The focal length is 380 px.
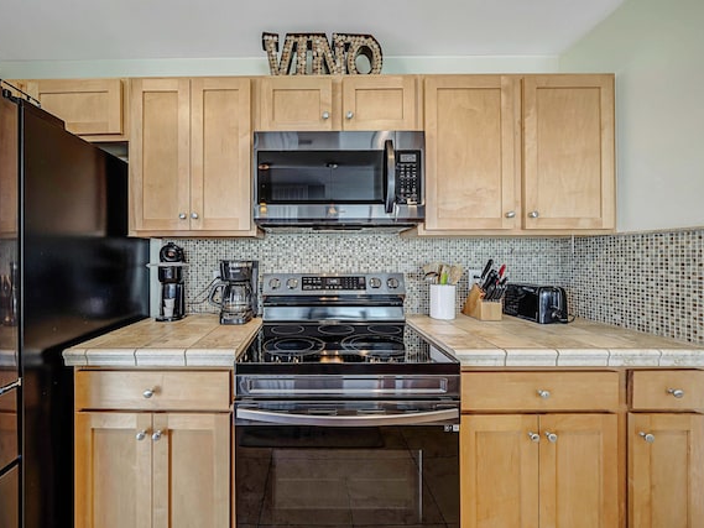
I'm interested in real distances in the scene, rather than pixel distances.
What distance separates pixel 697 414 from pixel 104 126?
2669 mm

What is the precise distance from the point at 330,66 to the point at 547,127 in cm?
106

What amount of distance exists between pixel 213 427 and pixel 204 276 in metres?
0.97

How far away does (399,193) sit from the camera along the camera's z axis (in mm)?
1721

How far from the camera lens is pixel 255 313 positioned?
2111mm

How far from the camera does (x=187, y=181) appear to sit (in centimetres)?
174

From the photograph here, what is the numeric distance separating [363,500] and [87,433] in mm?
1023

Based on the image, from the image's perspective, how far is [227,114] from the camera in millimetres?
1739

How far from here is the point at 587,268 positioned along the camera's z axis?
2036 millimetres

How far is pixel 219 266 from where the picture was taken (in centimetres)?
208

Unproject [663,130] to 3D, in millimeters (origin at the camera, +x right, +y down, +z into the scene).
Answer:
(1234, -531, 1555)

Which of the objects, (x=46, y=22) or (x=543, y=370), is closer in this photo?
(x=543, y=370)

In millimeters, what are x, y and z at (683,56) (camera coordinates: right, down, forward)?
(1220, -767, 1448)

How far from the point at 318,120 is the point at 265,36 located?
1.67ft

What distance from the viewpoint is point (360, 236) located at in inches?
84.3

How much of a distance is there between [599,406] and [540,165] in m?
1.05

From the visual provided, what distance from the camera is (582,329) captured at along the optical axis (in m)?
1.75

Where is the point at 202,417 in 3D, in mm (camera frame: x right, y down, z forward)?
(-541, 553, 1347)

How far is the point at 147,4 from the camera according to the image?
1.61 meters

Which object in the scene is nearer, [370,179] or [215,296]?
[370,179]

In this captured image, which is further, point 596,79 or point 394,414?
point 596,79
